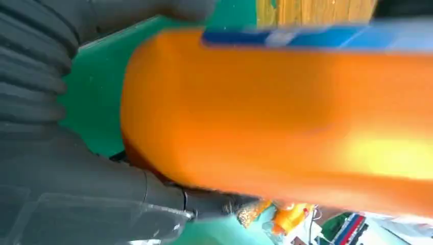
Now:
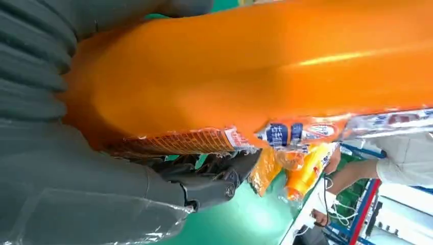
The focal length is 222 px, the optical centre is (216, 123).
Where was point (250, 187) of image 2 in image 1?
[237, 220]
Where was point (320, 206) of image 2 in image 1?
[303, 235]
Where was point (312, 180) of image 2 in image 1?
[298, 221]
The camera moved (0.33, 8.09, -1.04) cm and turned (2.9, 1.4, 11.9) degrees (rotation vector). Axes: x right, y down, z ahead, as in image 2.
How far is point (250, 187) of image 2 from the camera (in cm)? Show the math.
In image 1: (237, 220)
Lens distortion: small
Corrected for the turn = (237, 220) rotated by (-2.9, -1.4, -11.9) degrees = (253, 227)
Parallax in y = 227 − 187 = 40 px
Pixels from centre = 227 − 123 = 104 px
Depth = (focal length × move down − pixels from centre × move ahead) / parallax = (222 × 8.09 − 104 × (-1.04)) / 40 = (1795.98 − (-108.16)) / 40 = 1904.14 / 40 = 47.6 cm
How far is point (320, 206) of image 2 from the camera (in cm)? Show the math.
In image 1: (303, 235)
Lens distortion: small
Corrected for the turn = (303, 235) rotated by (-2.9, -1.4, -11.9) degrees = (322, 228)
Parallax in y = 228 − 206 = 22 px
Pixels from centre = 228 − 123 = 105 px
Depth = (focal length × move down − pixels from centre × move ahead) / parallax = (222 × 8.09 − 105 × (-1.04)) / 22 = (1795.98 − (-109.2)) / 22 = 1905.18 / 22 = 86.6 cm
